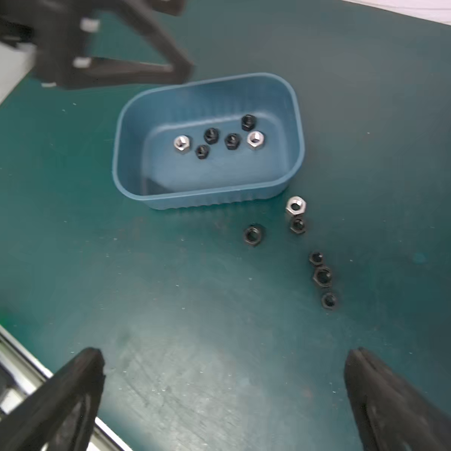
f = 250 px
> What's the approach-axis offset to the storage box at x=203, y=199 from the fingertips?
25.8 centimetres
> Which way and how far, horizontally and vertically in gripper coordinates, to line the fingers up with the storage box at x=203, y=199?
2.2 centimetres to the left, then 4.2 centimetres down
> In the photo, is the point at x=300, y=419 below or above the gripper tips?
below
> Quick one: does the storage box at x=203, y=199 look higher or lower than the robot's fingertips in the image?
higher
